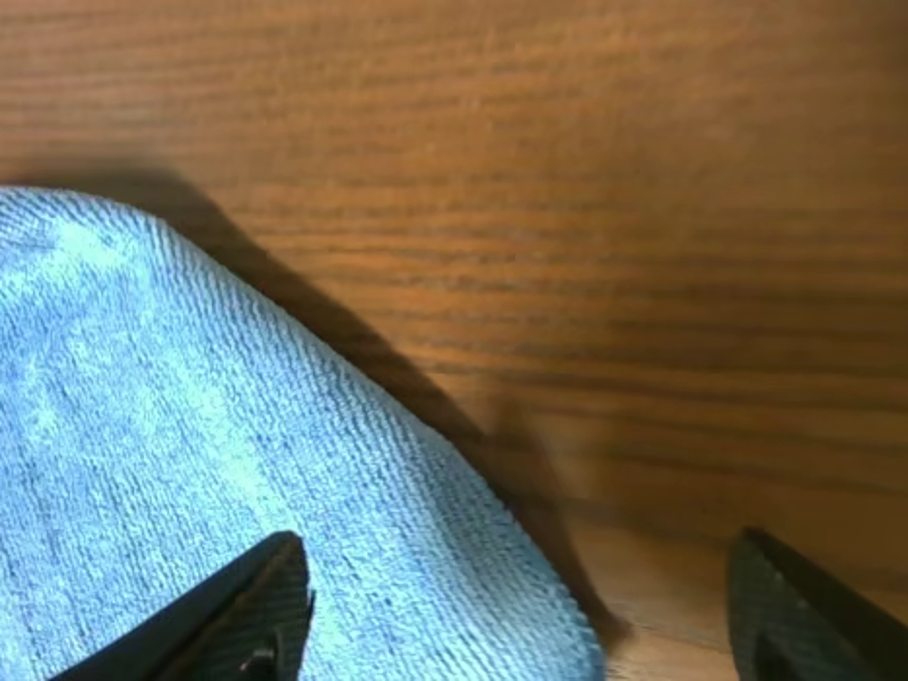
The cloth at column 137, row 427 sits 118 millimeters from the gripper's fingertips.
